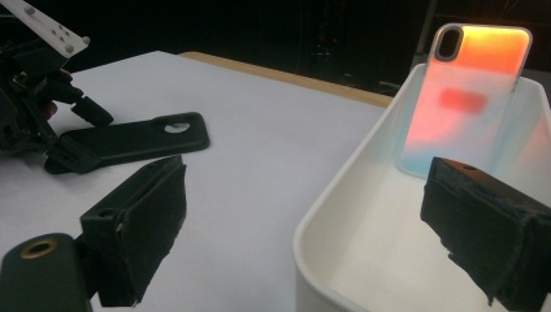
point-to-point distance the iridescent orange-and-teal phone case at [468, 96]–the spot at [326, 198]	22.0 cm
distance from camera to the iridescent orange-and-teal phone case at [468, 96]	25.7 cm
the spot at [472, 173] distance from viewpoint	8.1 cm
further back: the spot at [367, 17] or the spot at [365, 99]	The spot at [367, 17]
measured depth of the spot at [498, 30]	24.2 cm
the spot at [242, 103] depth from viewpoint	42.2 cm
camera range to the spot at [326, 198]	12.0 cm
